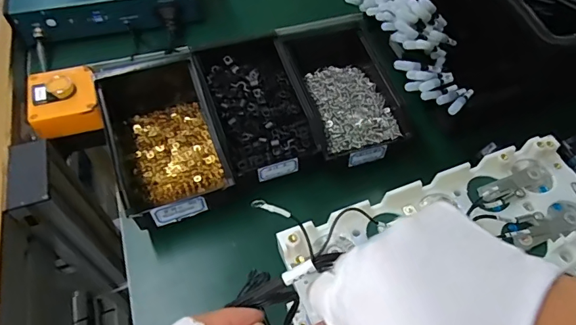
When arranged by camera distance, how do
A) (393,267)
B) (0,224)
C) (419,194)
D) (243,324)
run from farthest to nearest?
(0,224), (419,194), (243,324), (393,267)

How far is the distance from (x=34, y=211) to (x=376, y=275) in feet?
1.307

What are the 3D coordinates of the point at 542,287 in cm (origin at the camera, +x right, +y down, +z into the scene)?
(11.2, 5.5, 18.0)

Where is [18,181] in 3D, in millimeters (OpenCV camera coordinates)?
(-265, 20, 472)

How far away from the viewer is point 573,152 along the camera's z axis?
0.481 meters

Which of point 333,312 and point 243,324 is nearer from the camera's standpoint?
point 333,312

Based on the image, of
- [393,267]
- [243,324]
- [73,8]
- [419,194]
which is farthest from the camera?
[73,8]

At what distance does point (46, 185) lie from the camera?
471mm

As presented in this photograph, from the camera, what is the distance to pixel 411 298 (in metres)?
0.189

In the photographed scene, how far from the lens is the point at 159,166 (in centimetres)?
50.4

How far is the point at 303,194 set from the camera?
486 millimetres

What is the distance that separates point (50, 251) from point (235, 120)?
26.4 centimetres

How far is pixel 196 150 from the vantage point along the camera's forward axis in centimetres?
51.3

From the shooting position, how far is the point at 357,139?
1.582 ft

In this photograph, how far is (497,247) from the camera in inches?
7.75

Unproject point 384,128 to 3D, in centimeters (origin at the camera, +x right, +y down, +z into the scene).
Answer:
(10.9, -3.8, 48.4)

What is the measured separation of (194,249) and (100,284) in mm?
217

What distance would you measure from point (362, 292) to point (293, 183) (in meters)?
0.287

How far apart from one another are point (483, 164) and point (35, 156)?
0.440 metres

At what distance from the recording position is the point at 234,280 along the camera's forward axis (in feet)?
1.492

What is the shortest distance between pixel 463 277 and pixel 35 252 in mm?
469
